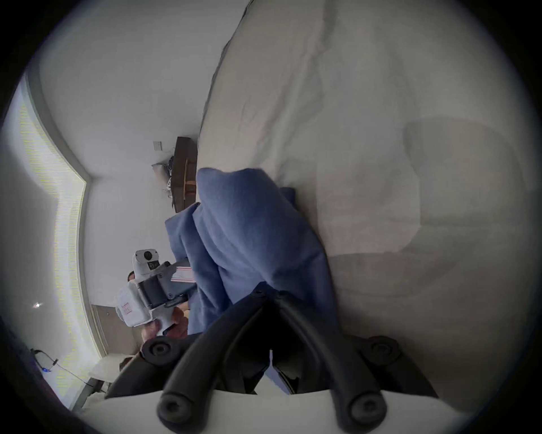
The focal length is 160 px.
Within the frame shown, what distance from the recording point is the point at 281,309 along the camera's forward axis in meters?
0.079

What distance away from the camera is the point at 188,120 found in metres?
1.270

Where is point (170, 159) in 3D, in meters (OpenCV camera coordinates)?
(-1.272, -0.727, 1.685)

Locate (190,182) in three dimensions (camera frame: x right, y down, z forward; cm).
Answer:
(-77.6, -33.8, 140.1)

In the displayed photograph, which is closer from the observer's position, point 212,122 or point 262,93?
point 262,93

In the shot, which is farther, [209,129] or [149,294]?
[209,129]

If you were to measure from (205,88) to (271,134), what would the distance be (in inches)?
55.13

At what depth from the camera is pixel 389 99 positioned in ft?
0.153

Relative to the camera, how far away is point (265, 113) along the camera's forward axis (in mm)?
148

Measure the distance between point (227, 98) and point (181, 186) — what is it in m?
1.314

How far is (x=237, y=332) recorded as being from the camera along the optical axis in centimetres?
6.1

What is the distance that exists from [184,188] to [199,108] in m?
0.788

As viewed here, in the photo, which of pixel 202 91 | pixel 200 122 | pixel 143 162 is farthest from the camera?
pixel 143 162

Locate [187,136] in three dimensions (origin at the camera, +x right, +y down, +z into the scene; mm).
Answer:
(-926, -897, 1477)

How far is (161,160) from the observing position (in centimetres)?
173.5

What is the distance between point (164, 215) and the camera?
80.72 inches

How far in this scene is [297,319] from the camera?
0.225 feet

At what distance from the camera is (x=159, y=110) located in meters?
1.036

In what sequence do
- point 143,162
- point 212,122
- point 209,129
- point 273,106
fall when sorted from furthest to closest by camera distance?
point 143,162 → point 209,129 → point 212,122 → point 273,106

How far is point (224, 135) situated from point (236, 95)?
0.292 ft

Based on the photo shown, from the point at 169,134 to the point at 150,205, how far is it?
1.156 m

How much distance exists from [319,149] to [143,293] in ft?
0.864

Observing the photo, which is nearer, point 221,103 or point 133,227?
point 221,103
